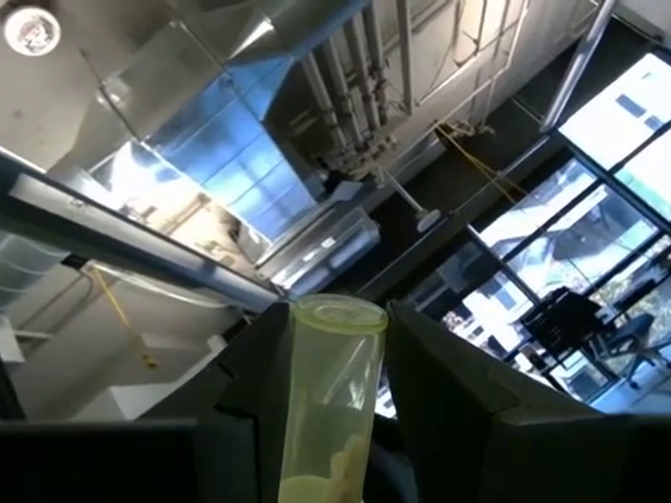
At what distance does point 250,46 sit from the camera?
1.820 meters

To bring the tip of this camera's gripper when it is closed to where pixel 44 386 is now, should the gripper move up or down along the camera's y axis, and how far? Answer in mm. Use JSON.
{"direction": "down", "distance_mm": 1019}

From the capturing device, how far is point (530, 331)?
4.089 meters

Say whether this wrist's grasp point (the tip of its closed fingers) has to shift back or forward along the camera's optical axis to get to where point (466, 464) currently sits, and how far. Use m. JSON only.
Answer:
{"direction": "back", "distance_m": 0.040}

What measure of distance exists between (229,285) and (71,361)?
1.644 m

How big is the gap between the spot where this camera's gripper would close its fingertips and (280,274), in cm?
357.1

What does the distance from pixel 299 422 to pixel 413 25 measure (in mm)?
3238

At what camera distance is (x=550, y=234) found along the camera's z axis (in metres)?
4.151

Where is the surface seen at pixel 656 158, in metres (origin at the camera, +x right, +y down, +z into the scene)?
(2.720, -0.791, 4.014)

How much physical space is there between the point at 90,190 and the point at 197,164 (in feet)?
1.600

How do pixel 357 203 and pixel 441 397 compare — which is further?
pixel 357 203

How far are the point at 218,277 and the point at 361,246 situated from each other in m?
1.694

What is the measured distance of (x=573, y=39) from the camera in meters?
4.346

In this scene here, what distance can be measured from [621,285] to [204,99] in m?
3.779

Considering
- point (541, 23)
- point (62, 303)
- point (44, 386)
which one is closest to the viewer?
point (62, 303)

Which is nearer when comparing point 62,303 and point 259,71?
point 259,71

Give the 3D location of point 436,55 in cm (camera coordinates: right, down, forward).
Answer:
(72.1, -141.0, 329.6)

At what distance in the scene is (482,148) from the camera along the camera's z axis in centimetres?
433.8

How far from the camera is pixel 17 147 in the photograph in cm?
190.9

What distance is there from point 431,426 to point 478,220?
4.411m

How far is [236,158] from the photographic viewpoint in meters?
2.225

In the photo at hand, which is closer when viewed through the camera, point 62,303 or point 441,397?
point 441,397

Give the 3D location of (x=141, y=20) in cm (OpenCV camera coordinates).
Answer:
(-81.9, -97.8, 185.1)

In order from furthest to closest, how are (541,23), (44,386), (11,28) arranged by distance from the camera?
(541,23)
(44,386)
(11,28)

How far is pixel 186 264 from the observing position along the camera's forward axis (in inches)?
88.13

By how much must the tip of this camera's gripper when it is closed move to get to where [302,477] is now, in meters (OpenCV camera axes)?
(-0.011, 0.038, 0.002)

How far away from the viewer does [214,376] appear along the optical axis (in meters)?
0.067
